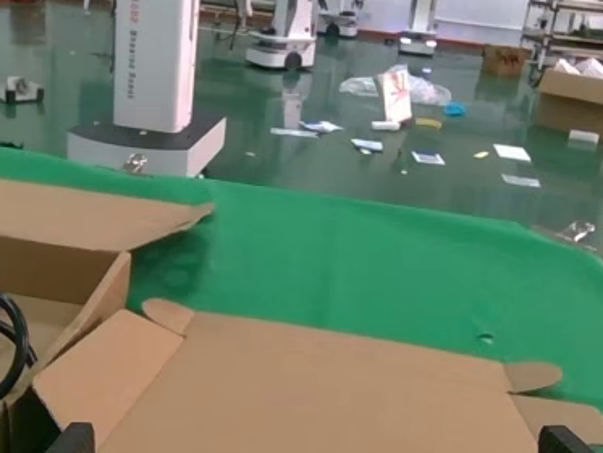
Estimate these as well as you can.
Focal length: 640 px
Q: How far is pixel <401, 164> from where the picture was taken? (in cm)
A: 355.9
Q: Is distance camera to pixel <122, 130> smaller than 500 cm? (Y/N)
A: Y
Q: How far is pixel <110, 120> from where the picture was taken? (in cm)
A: 267.0
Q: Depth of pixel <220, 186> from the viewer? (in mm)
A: 775
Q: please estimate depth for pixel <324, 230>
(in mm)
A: 695
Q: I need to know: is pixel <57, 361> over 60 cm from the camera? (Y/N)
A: N
